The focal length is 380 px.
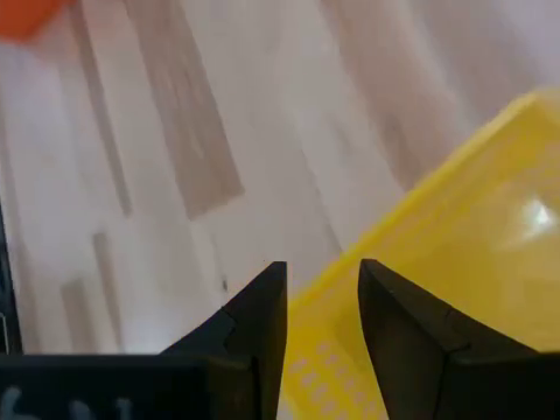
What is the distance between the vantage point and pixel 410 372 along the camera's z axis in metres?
0.071

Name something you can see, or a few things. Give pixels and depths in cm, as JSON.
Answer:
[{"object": "basket", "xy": [494, 233], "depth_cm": 18.3}]

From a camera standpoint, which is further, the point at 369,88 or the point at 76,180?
the point at 76,180

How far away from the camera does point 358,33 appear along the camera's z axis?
0.745 ft

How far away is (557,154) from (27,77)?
422mm

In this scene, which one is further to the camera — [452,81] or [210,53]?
[210,53]

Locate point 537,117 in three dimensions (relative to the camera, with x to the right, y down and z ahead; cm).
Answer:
(12.5, -4.5, 18.2)

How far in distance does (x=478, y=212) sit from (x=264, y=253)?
0.394 feet

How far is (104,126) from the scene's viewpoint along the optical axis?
0.307m

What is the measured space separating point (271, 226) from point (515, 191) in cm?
13.1

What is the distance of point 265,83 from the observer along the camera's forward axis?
250 millimetres

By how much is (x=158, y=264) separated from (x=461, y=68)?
0.729ft

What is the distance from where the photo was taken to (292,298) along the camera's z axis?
22.0 centimetres

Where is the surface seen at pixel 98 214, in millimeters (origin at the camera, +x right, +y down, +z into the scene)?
(-140, 3, 296)

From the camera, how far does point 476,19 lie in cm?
20.0

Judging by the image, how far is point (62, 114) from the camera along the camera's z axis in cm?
33.0

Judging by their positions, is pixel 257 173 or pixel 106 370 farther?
pixel 257 173

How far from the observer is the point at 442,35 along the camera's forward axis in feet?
0.676
